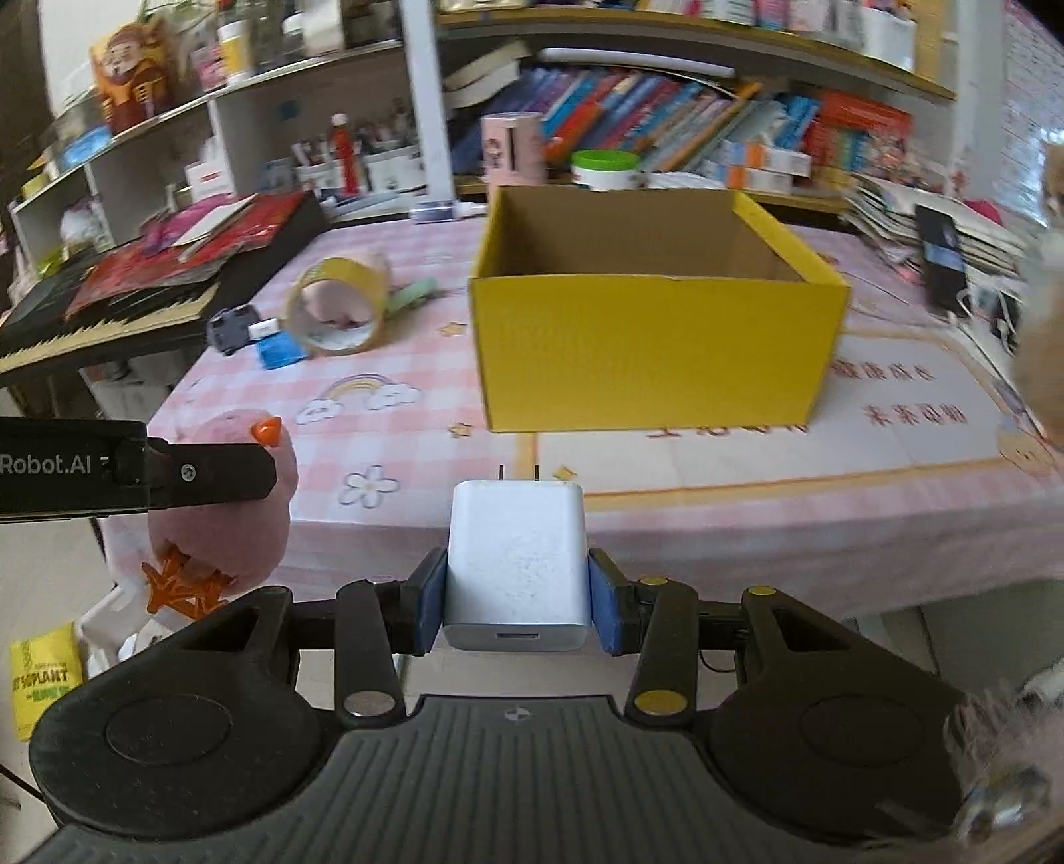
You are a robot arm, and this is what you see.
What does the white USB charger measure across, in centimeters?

3.5

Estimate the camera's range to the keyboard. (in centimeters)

60.6

